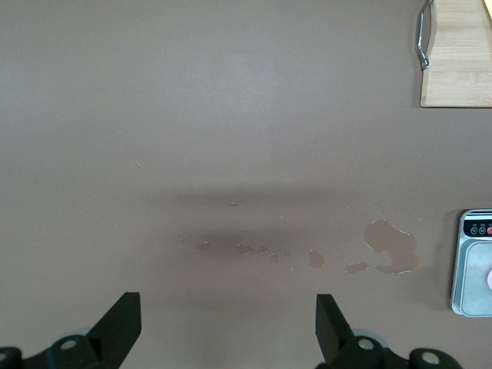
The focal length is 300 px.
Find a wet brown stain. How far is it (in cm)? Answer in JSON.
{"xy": [383, 237], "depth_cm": 54.7}
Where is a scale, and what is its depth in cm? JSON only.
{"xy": [472, 284], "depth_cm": 53.0}
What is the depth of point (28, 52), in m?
0.481
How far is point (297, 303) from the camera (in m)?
0.571
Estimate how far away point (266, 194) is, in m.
0.530
